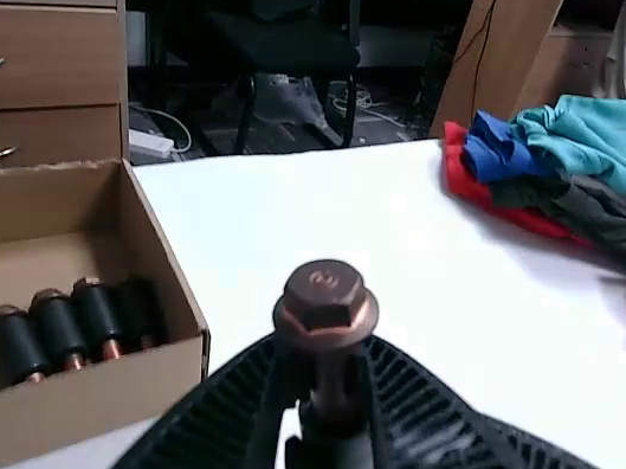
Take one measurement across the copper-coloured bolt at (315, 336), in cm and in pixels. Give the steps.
Physical size ≈ 1.8 cm
Edges: (276, 328), (358, 346)
Size in the image = √((358 - 276)² + (346 - 328)²) = 84 px
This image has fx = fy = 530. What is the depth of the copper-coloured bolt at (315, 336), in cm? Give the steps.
Distance from the camera = focal length · physical size / size in the image = 530 · 1.8 / 84 = 11.4 cm
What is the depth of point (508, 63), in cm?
186.8
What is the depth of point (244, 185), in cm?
44.0
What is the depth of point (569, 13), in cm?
196.8
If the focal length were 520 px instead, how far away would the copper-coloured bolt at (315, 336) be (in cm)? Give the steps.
Distance from the camera = focal length · physical size / size in the image = 520 · 1.8 / 84 = 11.1 cm
